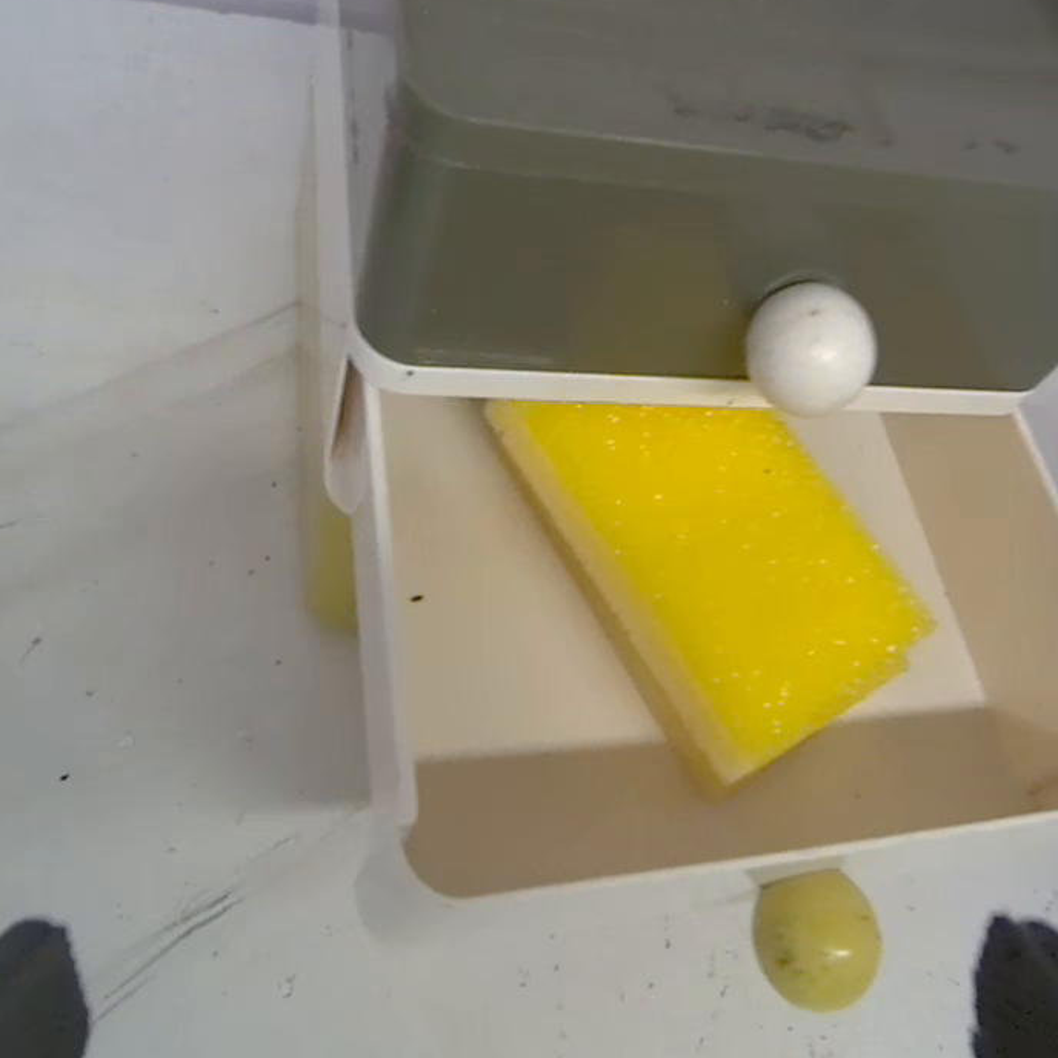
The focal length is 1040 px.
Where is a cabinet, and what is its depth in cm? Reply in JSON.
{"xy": [708, 13], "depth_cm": 24.4}
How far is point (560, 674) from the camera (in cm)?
28.4
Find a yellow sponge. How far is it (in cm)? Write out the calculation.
Pixel: (715, 568)
Edges: (595, 610), (816, 462)
Size in the image = √((816 − 595)² + (610 − 462)²) = 266 px
Physical size ≈ 7.3 cm
Distance = focal length × physical size ÷ size in the image = 1040 × 7.3 ÷ 266 = 28.5 cm
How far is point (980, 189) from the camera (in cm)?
22.5
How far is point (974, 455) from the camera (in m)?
0.322
